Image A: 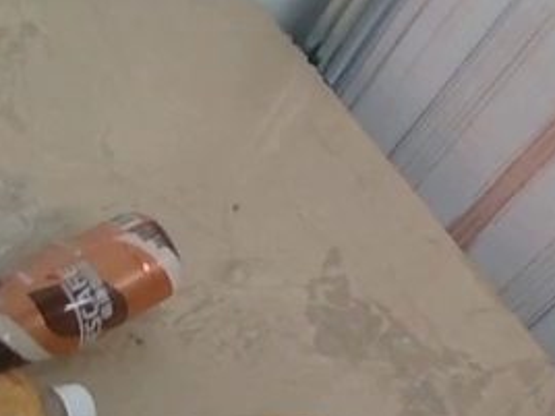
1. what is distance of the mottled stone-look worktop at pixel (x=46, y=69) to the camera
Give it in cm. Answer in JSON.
{"value_cm": 64}
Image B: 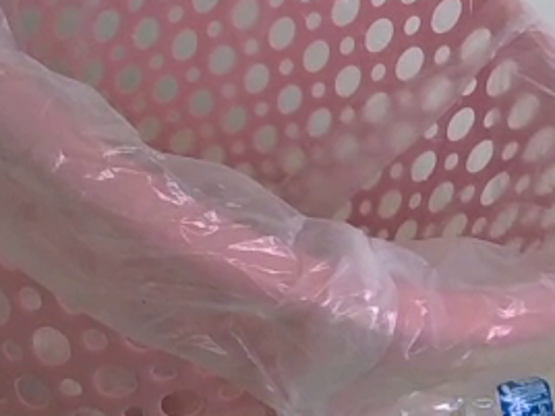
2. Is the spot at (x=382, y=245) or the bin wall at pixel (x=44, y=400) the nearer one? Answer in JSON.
{"value": "spot at (x=382, y=245)"}
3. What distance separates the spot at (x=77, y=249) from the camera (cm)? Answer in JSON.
{"value_cm": 18}
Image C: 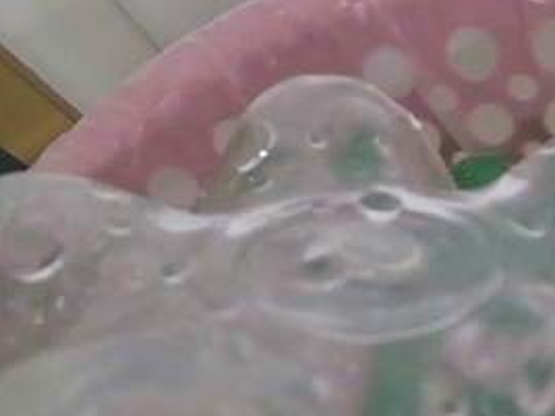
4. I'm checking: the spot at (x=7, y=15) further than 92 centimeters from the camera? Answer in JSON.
{"value": false}
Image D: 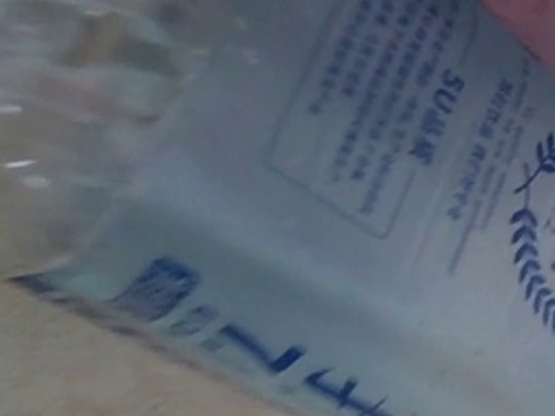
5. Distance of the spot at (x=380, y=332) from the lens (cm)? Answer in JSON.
{"value_cm": 9}
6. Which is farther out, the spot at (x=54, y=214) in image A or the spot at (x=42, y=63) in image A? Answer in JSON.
{"value": "spot at (x=42, y=63) in image A"}
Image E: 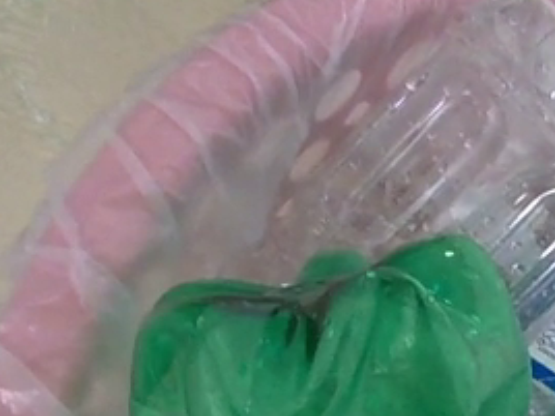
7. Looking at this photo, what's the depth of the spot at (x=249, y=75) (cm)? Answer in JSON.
{"value_cm": 14}
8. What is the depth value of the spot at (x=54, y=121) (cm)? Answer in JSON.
{"value_cm": 41}
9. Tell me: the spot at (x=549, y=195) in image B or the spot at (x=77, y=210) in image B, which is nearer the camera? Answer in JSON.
{"value": "spot at (x=77, y=210) in image B"}
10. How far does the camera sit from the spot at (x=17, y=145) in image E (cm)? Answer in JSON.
{"value_cm": 40}
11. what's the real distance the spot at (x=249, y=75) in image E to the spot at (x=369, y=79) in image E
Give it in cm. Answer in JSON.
{"value_cm": 3}
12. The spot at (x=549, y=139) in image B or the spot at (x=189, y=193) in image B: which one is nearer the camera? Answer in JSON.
{"value": "spot at (x=189, y=193) in image B"}
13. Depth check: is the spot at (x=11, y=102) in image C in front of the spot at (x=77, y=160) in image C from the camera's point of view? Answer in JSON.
{"value": false}
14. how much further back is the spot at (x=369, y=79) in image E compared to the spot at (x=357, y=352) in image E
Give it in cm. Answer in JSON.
{"value_cm": 6}
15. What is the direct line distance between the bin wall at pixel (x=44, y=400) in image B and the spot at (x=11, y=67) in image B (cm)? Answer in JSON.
{"value_cm": 12}
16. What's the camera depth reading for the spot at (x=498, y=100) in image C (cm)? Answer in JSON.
{"value_cm": 20}
